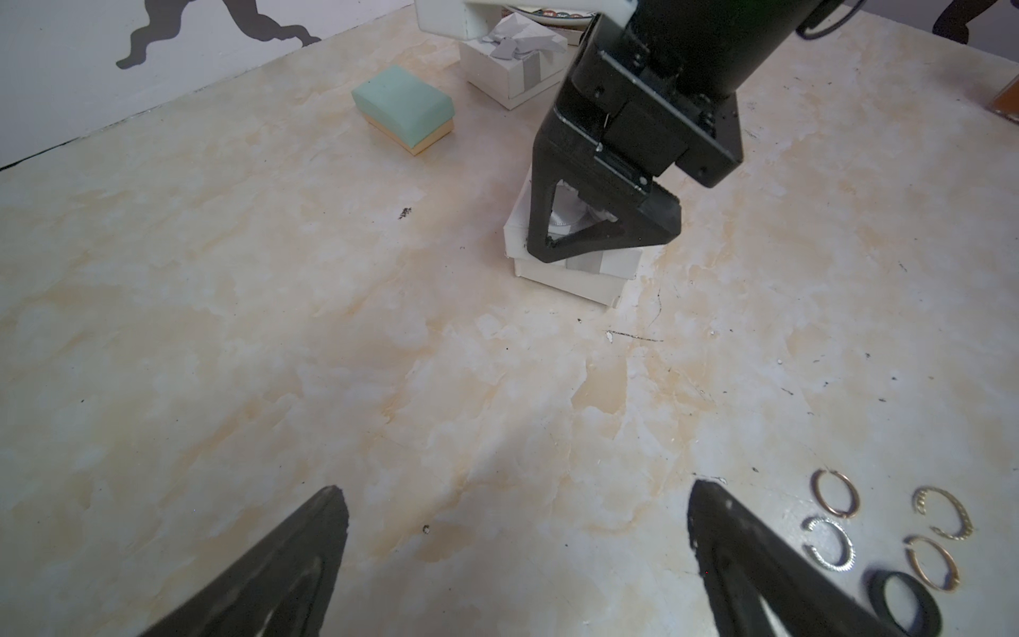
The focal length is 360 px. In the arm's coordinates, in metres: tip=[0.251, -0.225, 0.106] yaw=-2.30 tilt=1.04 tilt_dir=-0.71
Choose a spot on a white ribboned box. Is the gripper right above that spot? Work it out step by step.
White ribboned box: pixel (515, 78)
Going straight down, the gripper lands at: (521, 525)
Error right in the picture ≈ 0.001 m
Error up in the picture ≈ 0.329 m
Picture right, in the arm's axes = (cos(yaw), sin(yaw)) = (cos(-2.30), sin(-2.30)) = (-0.666, -0.746)
Picture up, in the arm's axes = (-sin(yaw), cos(yaw)) = (0.746, -0.666)
Move = error right × picture right + error up × picture up = 0.001 × (-0.666, -0.746) + 0.329 × (0.746, -0.666) = (0.245, -0.220) m
Goal = tip + move = (0.251, -0.225) + (0.245, -0.220) = (0.496, -0.445) m
Length of the move = √(0.245² + (-0.220)²) = 0.329 m
Lined up (within 0.02 m)? 0.329 ≥ 0.02, so no
